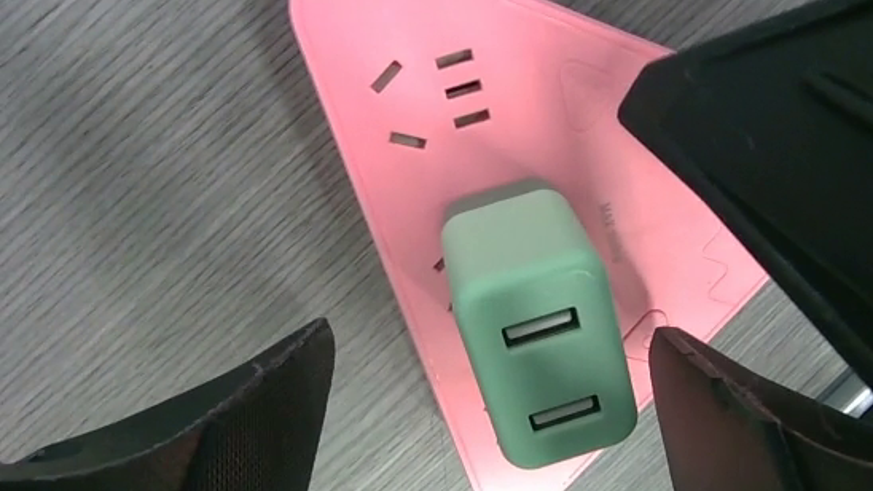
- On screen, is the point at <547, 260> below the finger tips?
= no
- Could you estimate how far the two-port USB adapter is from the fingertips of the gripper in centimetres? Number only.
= 3.4
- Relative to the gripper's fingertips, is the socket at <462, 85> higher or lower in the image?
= higher
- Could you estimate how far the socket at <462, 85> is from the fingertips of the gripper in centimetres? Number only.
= 5.7
